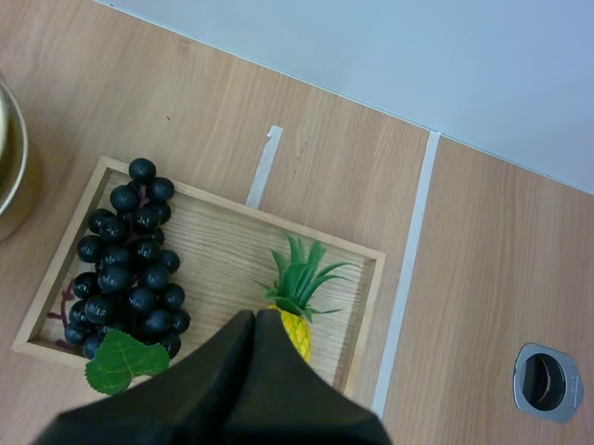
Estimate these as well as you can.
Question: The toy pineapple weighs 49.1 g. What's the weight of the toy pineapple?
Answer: 49.1 g

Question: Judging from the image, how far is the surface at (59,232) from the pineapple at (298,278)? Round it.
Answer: 21 cm

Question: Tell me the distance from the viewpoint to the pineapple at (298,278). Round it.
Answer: 27 cm

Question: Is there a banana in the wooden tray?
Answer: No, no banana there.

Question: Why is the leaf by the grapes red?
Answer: It's not red, it's green.

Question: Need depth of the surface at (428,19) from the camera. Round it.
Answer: 26 cm

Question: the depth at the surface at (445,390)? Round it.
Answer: 35 cm

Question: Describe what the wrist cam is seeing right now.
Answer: A shallow wooden tray sits on a wood-grain tabletop with a bunch of dark grapes and a toy pineapple in it. Strips of pale tape run across the table, and a metal-rimmed round hole is set into it on the right. Part of a rounded container shows at the left edge, and the dark gripper covers the bottom of the frame.

